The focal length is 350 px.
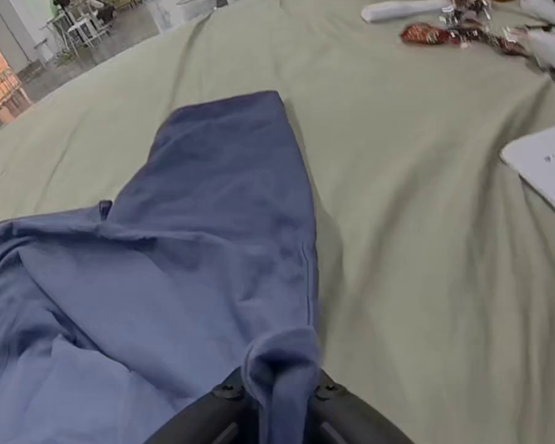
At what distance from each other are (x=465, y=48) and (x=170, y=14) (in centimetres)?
465.7

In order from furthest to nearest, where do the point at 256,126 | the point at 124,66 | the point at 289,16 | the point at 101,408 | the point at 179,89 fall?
the point at 124,66, the point at 289,16, the point at 179,89, the point at 256,126, the point at 101,408

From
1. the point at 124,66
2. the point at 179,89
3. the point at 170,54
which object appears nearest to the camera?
the point at 179,89

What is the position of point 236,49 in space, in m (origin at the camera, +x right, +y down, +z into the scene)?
(-0.069, -0.295, 0.545)

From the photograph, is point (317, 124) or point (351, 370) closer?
point (351, 370)

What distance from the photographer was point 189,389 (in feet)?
0.538

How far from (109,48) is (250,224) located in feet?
15.950

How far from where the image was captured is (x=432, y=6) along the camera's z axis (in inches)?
17.48

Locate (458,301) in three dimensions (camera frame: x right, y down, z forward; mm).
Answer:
(102, 44, 176)

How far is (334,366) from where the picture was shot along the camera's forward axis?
6.91 inches

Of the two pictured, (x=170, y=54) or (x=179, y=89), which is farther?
(x=170, y=54)

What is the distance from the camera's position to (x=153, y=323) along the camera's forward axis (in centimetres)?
19.8

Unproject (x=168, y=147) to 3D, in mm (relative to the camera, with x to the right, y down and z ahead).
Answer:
(-106, -72, 322)

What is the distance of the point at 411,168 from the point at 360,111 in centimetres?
9.7

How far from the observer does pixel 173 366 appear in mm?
174

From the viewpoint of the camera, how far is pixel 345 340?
0.183m

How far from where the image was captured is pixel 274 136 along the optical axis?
1.007ft

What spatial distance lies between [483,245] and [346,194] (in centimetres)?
10.5

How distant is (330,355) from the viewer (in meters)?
0.180

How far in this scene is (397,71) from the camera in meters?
0.353

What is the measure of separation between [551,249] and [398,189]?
11.5 centimetres

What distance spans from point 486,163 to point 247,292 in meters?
0.199
